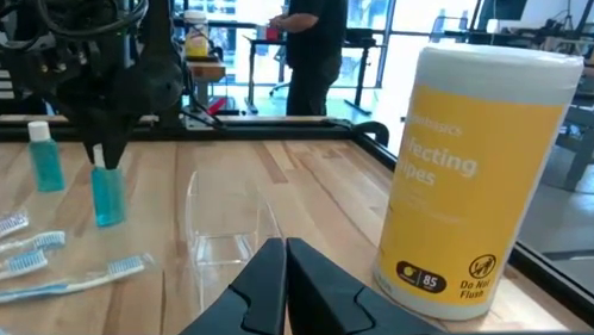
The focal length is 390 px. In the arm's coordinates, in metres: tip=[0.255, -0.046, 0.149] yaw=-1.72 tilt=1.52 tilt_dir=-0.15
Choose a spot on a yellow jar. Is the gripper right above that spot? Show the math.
Yellow jar: pixel (471, 185)
Where the gripper would land: below the image
Offset right in the image ≈ 0.144 m
Offset up in the image ≈ 0.160 m
Image right, in the arm's axes = (cos(yaw), sin(yaw)) = (cos(-1.72), sin(-1.72)) = (-0.149, -0.989)
Image up, in the arm's axes = (-sin(yaw), cos(yaw)) = (0.989, -0.149)
Move = offset right × image right + offset up × image up = 0.144 × (-0.149, -0.989) + 0.160 × (0.989, -0.149) = (0.137, -0.166) m
Target = tip + move = (0.255, -0.046) + (0.137, -0.166) = (0.392, -0.212) m
Distance to move = √(0.137² + (-0.166)²) = 0.215 m
Lined up (within 0.02 m)? 0.215 ≥ 0.02, so no
